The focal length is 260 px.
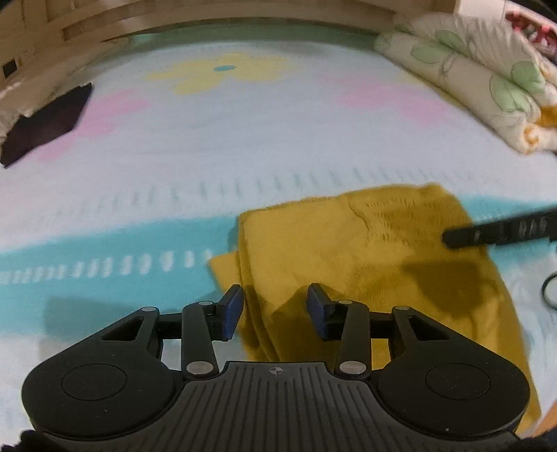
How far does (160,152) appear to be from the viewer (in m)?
0.255

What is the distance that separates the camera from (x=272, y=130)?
0.288 meters

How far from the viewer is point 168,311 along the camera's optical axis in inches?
5.97

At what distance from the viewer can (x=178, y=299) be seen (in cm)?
15.8

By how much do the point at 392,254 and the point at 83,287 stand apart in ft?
0.733

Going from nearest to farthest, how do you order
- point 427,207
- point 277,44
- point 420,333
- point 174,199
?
point 420,333
point 427,207
point 174,199
point 277,44

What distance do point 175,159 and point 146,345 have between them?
8.72 inches

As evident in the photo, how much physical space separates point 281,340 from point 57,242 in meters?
0.211

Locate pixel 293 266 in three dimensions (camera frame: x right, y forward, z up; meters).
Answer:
(0.010, 0.153, -0.017)

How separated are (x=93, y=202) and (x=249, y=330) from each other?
0.638 ft

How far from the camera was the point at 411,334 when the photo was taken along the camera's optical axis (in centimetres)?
7.4

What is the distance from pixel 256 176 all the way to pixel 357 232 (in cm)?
11.1

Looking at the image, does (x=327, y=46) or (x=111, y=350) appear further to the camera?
(x=327, y=46)

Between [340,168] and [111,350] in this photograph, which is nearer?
[111,350]

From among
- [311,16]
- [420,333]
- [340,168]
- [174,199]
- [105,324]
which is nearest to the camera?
[420,333]

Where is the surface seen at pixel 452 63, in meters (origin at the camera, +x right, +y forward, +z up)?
(0.431, 0.417, 0.425)

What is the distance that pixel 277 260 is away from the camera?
0.507ft

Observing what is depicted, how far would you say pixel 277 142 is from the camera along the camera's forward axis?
272mm

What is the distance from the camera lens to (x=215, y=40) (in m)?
0.601

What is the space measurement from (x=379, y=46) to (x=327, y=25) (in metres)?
0.319

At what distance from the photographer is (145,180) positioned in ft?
0.741

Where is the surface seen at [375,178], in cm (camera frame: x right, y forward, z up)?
(10.0, 24.5, 6.0)
